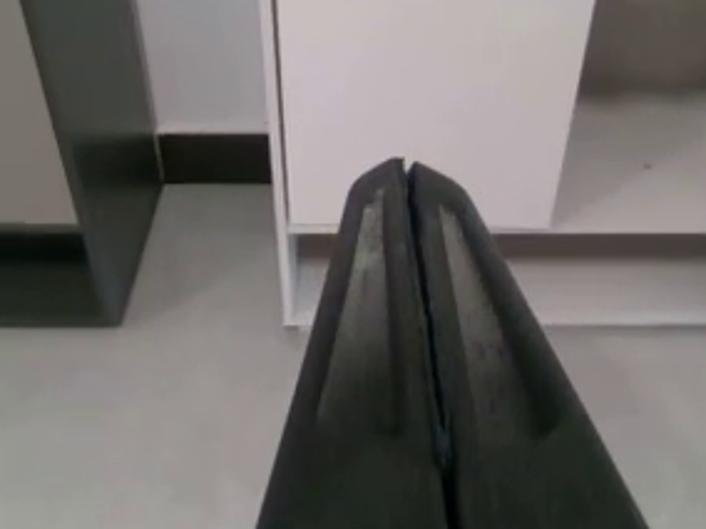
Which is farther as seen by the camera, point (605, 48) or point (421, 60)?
point (605, 48)

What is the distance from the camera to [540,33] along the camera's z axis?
57.9 centimetres

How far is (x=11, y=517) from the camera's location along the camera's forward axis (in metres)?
0.655

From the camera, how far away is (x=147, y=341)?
2.563ft

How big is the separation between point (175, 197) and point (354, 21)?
16.51 inches

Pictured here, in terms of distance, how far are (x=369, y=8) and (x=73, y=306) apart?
0.404 metres

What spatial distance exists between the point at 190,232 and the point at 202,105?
141mm

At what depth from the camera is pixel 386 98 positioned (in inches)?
24.20

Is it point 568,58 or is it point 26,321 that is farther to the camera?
point 26,321

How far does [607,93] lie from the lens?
2.752ft

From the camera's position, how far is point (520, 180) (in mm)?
664

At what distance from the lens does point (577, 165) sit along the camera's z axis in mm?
773

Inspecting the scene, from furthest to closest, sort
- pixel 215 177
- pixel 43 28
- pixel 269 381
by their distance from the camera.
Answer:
pixel 215 177, pixel 269 381, pixel 43 28

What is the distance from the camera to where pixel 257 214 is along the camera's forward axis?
35.73 inches

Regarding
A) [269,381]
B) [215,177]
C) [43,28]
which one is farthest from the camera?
[215,177]

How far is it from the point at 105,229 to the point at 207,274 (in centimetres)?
13.5

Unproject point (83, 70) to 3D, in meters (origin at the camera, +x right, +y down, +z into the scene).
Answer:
(-0.222, -0.159, 0.670)

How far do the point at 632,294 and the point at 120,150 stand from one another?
0.502 metres

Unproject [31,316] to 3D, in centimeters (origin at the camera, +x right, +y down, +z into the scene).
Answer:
(-30.1, 4.8, 77.3)

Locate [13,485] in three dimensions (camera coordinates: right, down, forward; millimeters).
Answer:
(-275, 178, 676)

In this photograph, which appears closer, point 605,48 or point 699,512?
point 699,512

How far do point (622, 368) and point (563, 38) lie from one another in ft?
1.077

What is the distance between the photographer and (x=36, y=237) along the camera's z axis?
2.650ft
